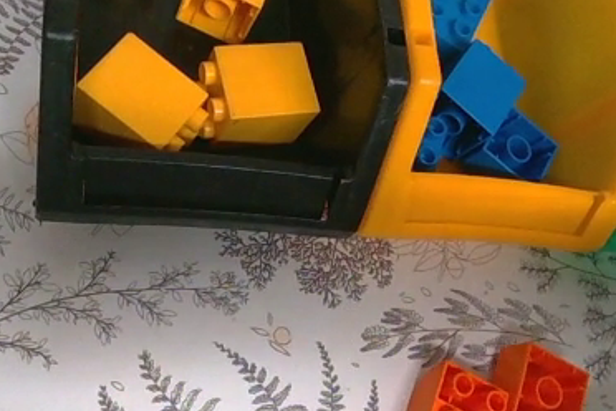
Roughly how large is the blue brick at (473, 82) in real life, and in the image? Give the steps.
True size ≈ 3.3 cm
Edge pixels: (452, 68), (513, 108)
Size in pixels = √((513 − 452)² + (108 − 68)²) = 73 px
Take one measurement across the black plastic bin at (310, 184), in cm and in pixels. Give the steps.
True size ≈ 12.0 cm
Edge pixels: (44, 19), (402, 32)
Size in pixels = √((402 − 44)² + (32 − 19)²) = 358 px
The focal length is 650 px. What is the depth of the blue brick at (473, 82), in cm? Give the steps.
Distance from the camera = focal length × true size / size in pixels = 650 × 3.3 / 73 = 29.4 cm
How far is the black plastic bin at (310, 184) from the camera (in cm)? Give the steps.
Distance from the camera = focal length × true size / size in pixels = 650 × 12.0 / 358 = 21.8 cm
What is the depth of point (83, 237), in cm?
24.9
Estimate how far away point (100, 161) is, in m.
0.213
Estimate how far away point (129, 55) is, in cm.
23.9
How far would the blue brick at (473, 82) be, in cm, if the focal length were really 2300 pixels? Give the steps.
Distance from the camera = focal length × true size / size in pixels = 2300 × 3.3 / 73 = 104.0 cm
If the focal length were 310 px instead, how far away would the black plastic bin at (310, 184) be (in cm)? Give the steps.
Distance from the camera = focal length × true size / size in pixels = 310 × 12.0 / 358 = 10.4 cm
